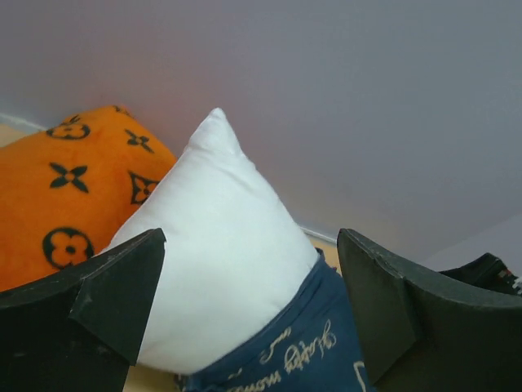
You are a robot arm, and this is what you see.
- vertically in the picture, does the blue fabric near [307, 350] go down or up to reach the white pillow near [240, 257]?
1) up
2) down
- 1
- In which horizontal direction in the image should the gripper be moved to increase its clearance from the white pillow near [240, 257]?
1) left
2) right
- 2
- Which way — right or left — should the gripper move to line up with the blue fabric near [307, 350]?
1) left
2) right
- 2
